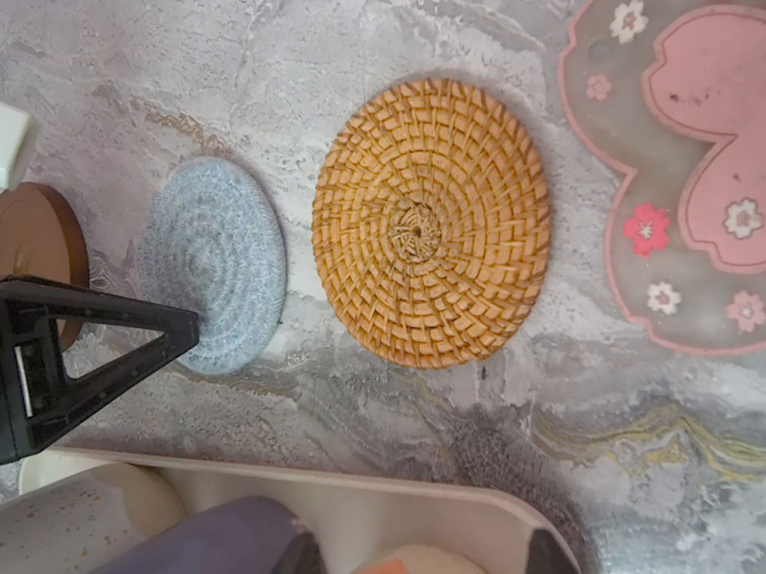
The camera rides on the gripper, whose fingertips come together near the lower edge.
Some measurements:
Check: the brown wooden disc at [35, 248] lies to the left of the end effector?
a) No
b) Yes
b
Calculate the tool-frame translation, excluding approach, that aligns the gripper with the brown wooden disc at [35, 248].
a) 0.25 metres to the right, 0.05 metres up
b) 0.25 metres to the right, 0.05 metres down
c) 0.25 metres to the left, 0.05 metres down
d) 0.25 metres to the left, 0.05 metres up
c
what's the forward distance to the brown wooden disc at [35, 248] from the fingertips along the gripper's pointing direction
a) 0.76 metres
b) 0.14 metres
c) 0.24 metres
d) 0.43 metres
c
